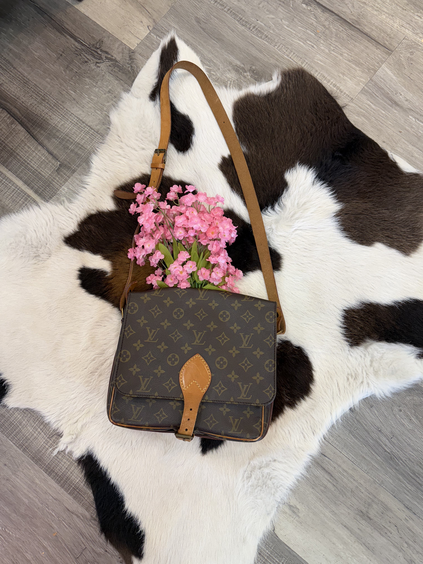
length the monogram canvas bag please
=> approx. 0.586 m
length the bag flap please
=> approx. 0.249 m
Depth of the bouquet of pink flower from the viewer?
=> approx. 0.658 m
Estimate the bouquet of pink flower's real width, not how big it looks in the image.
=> approx. 0.183 m
